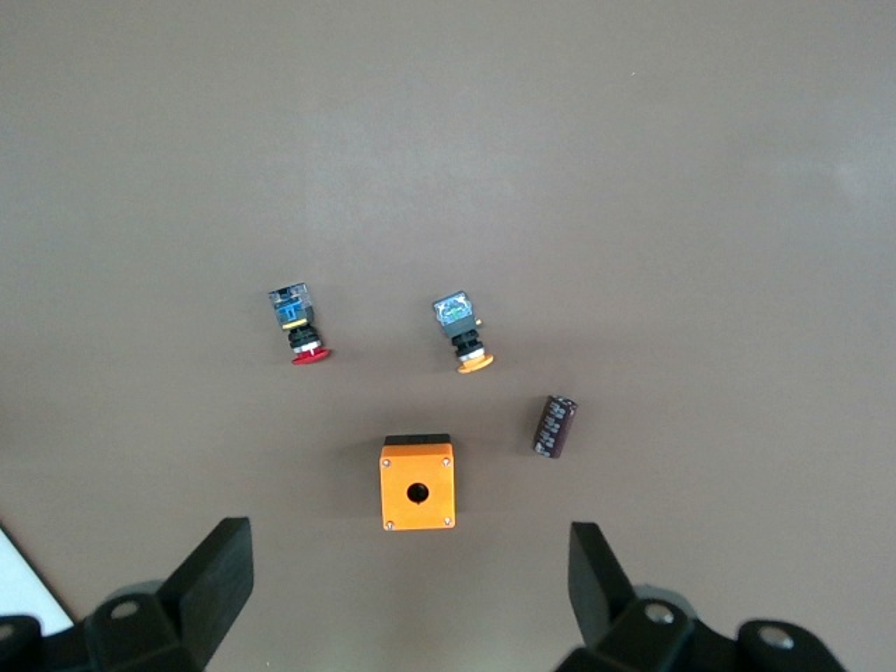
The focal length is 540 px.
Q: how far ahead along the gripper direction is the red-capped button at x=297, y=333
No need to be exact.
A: 38 centimeters
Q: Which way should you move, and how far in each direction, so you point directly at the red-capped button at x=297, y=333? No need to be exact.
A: left: 14 centimeters, then up: 2 centimeters
